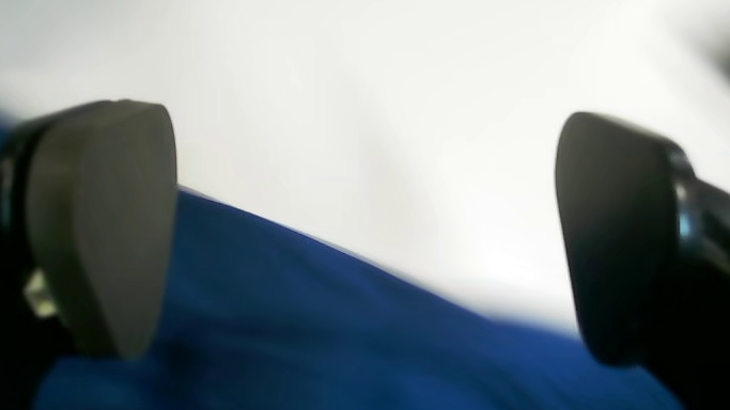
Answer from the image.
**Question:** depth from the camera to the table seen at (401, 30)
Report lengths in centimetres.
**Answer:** Roughly 34.4 cm.

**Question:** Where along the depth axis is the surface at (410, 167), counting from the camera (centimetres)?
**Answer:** Roughly 31.4 cm.

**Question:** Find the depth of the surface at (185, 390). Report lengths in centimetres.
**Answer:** Roughly 27.4 cm.

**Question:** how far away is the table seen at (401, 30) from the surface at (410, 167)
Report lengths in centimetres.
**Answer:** Roughly 8.8 cm.

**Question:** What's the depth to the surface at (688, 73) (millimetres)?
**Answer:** Roughly 333 mm.

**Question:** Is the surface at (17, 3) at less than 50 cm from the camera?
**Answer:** Yes.

